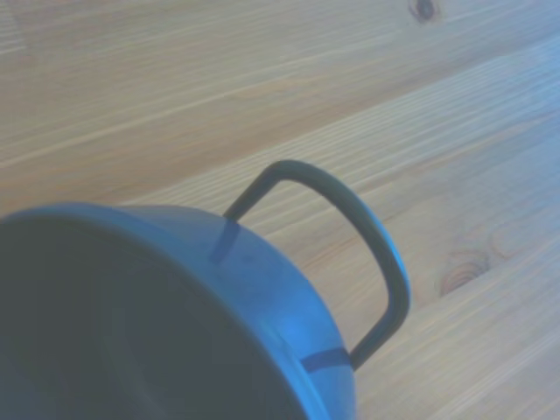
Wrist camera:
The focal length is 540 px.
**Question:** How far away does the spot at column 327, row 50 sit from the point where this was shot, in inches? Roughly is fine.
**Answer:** About 12in

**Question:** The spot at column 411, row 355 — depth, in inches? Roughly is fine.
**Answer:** About 10in

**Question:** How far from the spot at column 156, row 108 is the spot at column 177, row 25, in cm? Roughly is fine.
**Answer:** About 5cm

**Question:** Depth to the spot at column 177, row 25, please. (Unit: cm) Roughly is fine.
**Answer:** About 29cm

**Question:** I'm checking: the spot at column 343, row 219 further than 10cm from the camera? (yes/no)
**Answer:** Yes

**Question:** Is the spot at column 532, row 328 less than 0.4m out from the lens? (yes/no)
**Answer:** Yes

